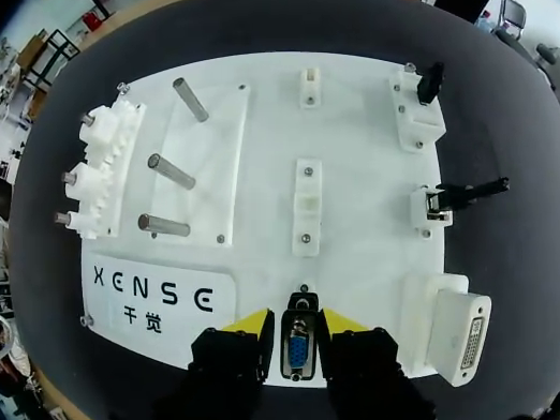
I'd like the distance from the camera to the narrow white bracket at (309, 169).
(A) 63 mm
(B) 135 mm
B
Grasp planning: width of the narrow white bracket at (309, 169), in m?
0.016 m
